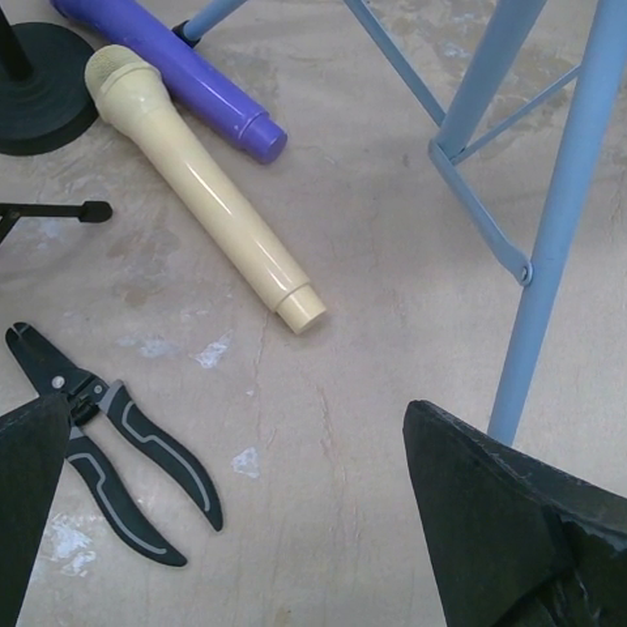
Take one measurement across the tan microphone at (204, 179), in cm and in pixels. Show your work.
Physical size ≈ 23.1 cm
Edges: (94, 53), (322, 314)
Size in the image = √((322 - 94)² + (314 - 53)²) = 347 px
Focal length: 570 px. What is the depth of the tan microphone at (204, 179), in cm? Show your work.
Depth = focal length · physical size / size in the image = 570 · 23.1 / 347 = 37.9 cm
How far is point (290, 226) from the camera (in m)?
0.382
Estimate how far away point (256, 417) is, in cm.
34.1
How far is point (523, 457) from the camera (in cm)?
10.2
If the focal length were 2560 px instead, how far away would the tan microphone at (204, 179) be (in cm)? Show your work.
Depth = focal length · physical size / size in the image = 2560 · 23.1 / 347 = 170.4 cm
